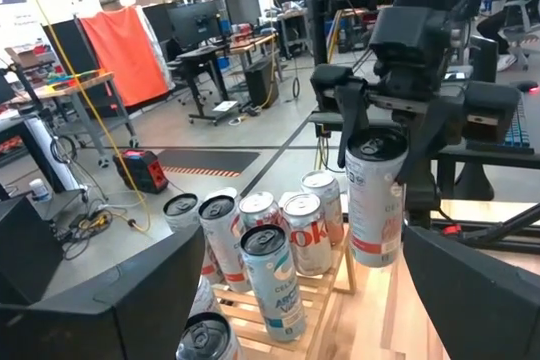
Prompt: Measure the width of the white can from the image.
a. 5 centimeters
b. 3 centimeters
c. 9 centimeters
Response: a

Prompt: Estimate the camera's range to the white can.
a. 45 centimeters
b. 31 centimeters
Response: b

